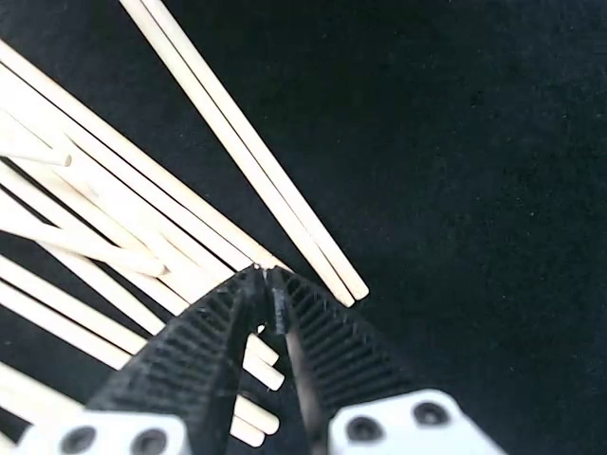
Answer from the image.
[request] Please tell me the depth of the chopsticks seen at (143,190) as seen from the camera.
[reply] ~0.146m
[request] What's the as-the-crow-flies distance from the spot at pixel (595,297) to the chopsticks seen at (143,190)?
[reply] ~0.165m
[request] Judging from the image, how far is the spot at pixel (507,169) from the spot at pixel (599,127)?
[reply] ~0.039m
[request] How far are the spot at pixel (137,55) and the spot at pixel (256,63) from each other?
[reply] ~0.041m
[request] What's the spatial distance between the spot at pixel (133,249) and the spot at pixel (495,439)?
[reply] ~0.143m
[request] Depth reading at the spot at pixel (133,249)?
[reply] ~0.146m
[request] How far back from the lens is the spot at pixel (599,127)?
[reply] ~0.158m
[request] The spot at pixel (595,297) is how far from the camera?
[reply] ~0.157m
